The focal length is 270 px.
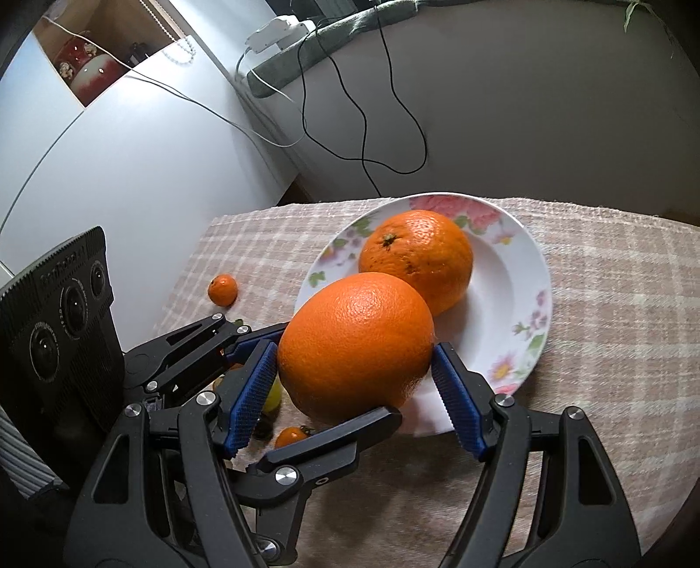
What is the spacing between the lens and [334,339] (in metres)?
0.097

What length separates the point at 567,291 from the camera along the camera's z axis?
145mm

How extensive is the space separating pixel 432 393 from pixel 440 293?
0.192 feet

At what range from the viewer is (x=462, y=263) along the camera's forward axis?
14.8 centimetres

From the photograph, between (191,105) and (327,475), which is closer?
(327,475)

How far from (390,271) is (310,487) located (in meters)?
0.114

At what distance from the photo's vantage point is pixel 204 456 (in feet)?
0.162

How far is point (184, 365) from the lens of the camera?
11.3cm

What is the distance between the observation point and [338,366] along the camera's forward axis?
3.66 inches

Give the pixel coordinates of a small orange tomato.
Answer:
[290,437]

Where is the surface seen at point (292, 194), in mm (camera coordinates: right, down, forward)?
(-171, -238, 752)

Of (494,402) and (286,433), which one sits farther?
(286,433)

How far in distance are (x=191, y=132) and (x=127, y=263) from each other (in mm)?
305

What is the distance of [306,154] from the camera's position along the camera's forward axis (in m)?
0.636

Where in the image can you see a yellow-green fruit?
[274,395]

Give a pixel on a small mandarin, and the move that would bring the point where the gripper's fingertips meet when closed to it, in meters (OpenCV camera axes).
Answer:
(223, 289), offset (-0.155, -0.020, 0.170)

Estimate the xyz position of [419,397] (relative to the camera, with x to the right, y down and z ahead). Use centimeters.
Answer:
(4.0, 7.1, 14.2)

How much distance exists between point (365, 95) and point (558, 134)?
367 millimetres

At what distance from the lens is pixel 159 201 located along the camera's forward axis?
42.0 centimetres

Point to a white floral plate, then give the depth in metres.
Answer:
[520, 279], 0.146 metres

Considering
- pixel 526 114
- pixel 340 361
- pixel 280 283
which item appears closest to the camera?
pixel 340 361

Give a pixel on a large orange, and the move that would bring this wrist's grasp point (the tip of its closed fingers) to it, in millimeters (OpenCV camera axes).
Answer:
(357, 343), offset (1, -12, -35)
